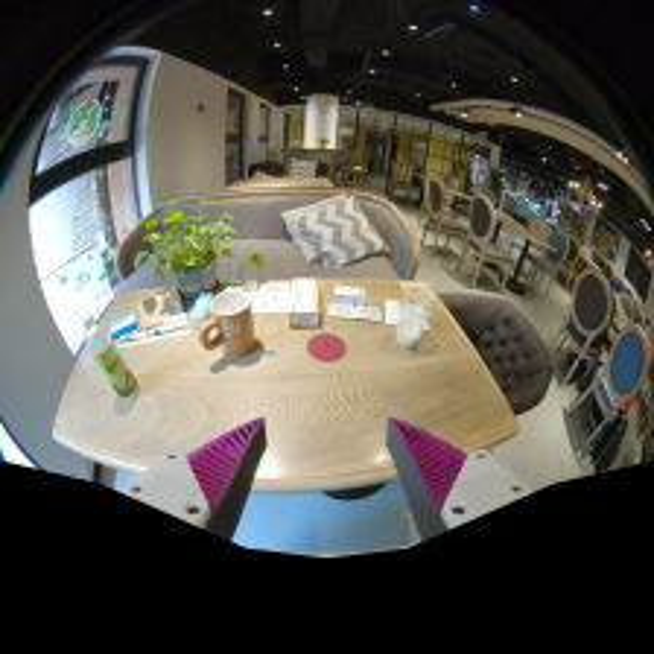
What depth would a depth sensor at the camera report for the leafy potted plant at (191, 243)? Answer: 0.569 m
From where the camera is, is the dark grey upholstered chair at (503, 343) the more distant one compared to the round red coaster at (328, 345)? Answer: Yes
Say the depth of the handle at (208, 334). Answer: 0.473 m
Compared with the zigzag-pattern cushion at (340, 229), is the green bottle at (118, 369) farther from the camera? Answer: No
